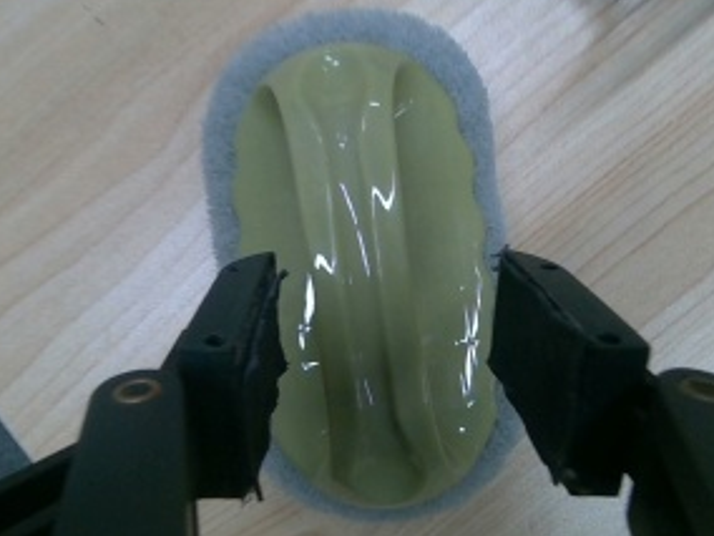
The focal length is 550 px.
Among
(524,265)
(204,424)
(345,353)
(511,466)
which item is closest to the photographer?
(204,424)

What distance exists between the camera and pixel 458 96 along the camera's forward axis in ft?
0.546

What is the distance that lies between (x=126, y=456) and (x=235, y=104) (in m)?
0.133

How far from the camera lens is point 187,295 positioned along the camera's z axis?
168mm

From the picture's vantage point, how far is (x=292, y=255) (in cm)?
13.4

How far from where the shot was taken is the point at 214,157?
0.169 m

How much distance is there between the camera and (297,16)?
169 millimetres

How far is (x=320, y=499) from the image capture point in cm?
16.7

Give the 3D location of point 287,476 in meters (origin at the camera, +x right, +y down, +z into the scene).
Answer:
(-0.021, 0.064, 0.167)

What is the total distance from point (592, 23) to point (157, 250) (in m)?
0.150

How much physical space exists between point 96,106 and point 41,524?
0.472 ft

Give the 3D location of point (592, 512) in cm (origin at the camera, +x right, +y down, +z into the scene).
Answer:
(6.9, 7.2, 16.5)

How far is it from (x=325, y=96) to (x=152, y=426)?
92mm

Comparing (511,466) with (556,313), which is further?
(511,466)

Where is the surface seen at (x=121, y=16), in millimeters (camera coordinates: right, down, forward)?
(-75, -80, 169)

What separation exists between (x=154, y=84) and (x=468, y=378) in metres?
0.130

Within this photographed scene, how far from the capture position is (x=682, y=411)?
0.214 feet

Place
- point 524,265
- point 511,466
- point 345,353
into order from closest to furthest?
point 524,265 < point 345,353 < point 511,466

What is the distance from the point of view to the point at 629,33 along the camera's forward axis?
167mm

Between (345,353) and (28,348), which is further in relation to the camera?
(28,348)

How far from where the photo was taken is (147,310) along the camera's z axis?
168 mm

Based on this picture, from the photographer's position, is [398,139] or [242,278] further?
[398,139]

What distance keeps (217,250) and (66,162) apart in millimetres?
57
